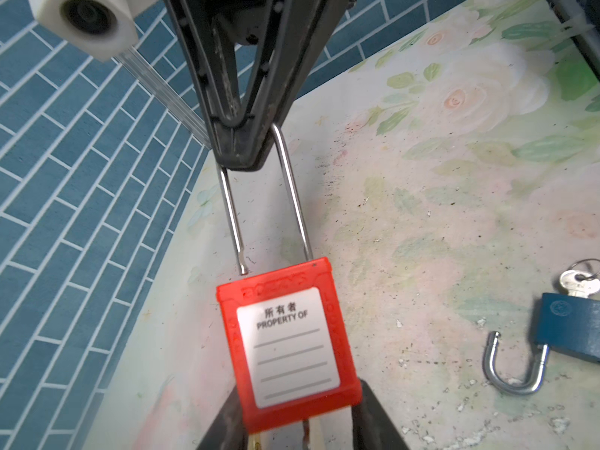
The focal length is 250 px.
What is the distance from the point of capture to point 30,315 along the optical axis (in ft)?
1.34

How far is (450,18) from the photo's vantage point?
0.42 metres

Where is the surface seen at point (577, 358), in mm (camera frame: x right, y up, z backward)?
(179, -80, -157)

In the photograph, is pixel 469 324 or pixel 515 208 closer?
pixel 469 324

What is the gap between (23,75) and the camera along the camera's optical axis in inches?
18.78

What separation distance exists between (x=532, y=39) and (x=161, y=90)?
0.74 metres

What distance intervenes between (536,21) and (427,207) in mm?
260

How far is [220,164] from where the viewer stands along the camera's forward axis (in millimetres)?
101

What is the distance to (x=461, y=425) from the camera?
0.17 metres

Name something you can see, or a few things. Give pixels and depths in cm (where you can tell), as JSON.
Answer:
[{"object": "long steel shackle", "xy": [296, 203]}, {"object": "red padlock", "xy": [287, 342], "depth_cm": 7.5}]

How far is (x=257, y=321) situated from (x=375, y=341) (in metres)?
0.19

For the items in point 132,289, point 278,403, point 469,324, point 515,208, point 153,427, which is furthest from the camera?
point 132,289

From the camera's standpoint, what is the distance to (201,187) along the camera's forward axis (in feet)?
2.14

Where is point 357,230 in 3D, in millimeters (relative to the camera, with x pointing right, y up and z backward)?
(70, -8, -311)

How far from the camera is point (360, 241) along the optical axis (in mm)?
300

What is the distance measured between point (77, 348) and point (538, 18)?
0.83 metres

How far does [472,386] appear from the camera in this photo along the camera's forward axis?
17.8 cm
